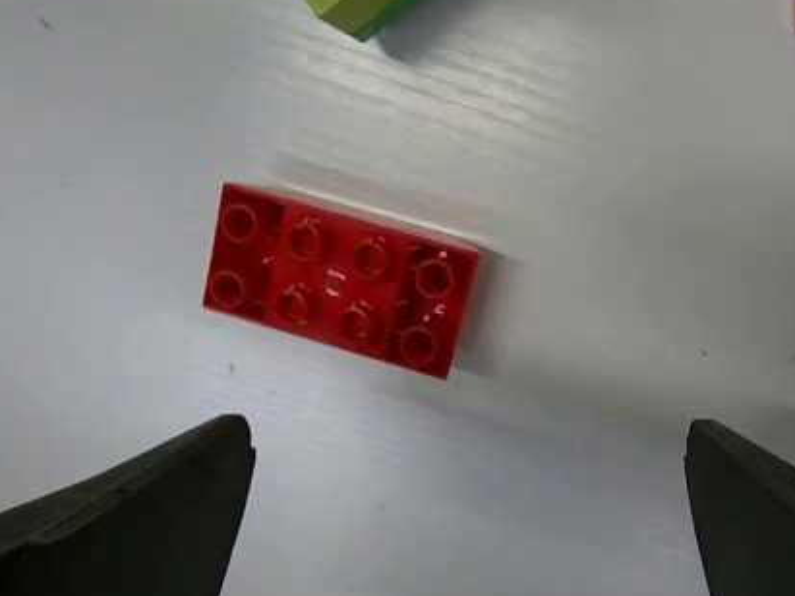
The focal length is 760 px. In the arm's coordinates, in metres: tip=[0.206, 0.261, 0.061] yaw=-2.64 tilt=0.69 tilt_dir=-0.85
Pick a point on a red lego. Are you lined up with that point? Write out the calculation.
Red lego: at (333, 277)
Going straight down, the gripper lands at: (507, 376)
Error right in the picture ≈ -0.038 m
Error up in the picture ≈ 0.027 m
Picture right, in the arm's axes = (cos(yaw), sin(yaw)) = (cos(-2.64), sin(-2.64)) = (-0.877, -0.481)
Picture up, in the arm's axes = (-sin(yaw), cos(yaw)) = (0.481, -0.877)
Move = error right × picture right + error up × picture up = -0.038 × (-0.877, -0.481) + 0.027 × (0.481, -0.877) = (0.046, -0.005) m
New position = tip + move = (0.206, 0.261) + (0.046, -0.005) = (0.252, 0.256) m
Distance to move = √(0.046² + (-0.005)²) = 0.046 m
Lined up (within 0.02 m)? 0.046 ≥ 0.02, so no
